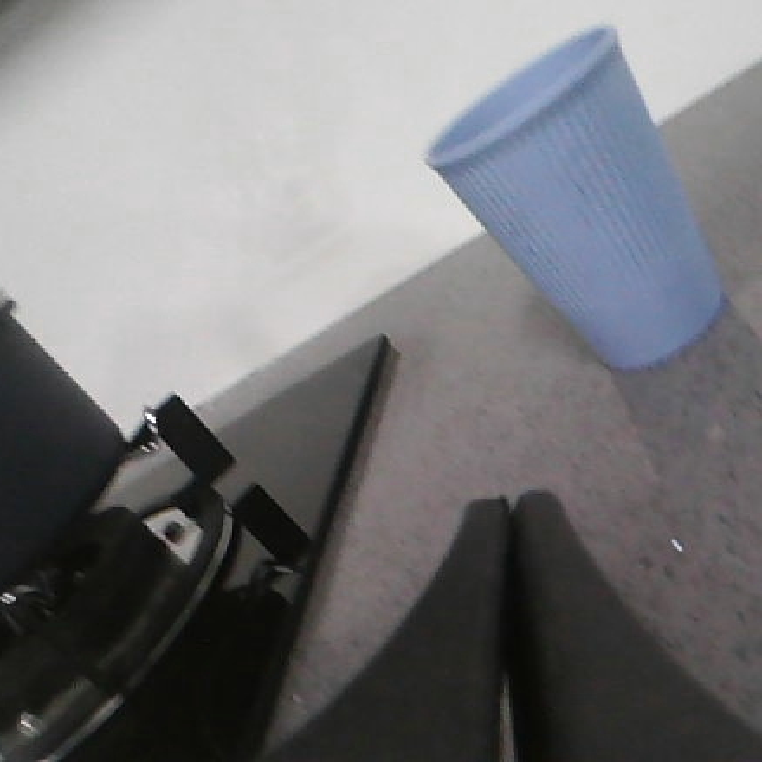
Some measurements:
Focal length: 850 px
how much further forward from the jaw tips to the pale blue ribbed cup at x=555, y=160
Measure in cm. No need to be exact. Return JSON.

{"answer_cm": 18}

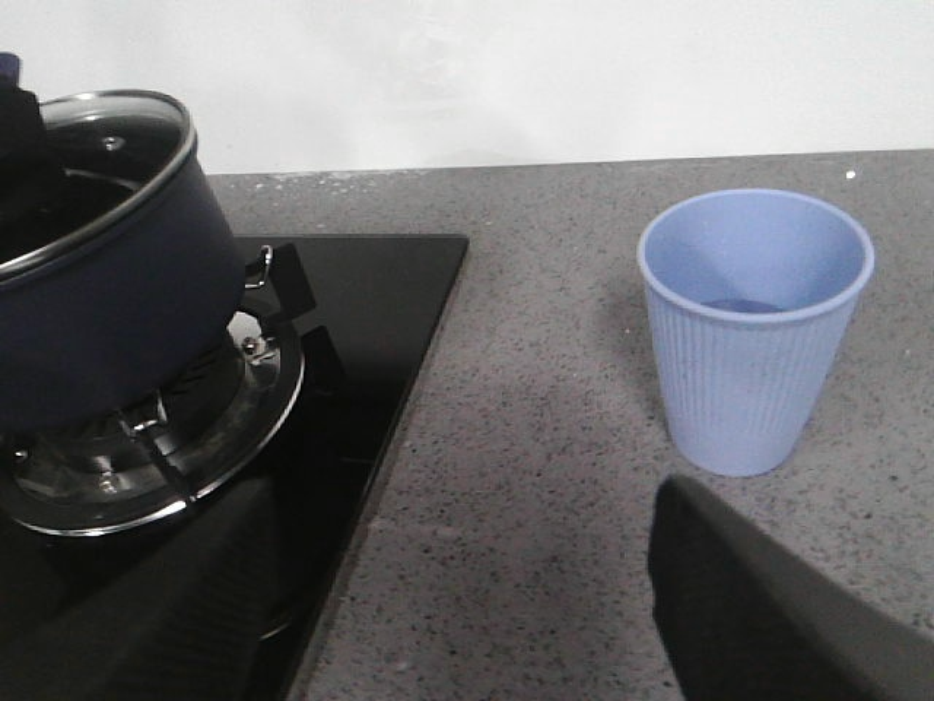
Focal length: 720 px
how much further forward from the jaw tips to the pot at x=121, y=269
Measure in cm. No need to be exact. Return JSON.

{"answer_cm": 18}

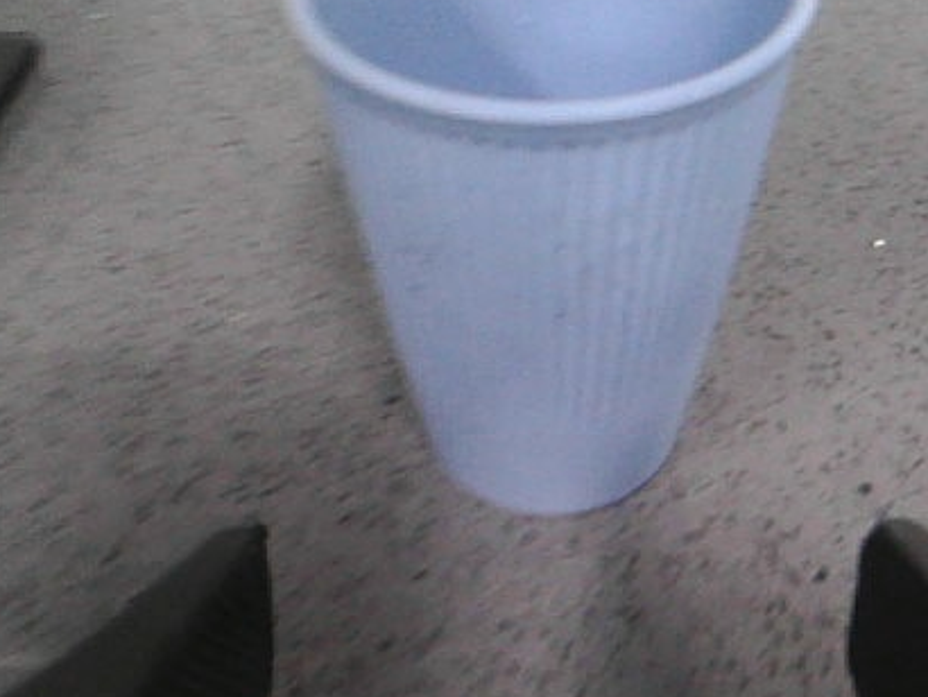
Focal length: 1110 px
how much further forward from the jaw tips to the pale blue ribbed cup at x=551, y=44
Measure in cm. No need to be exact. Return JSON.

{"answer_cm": 13}

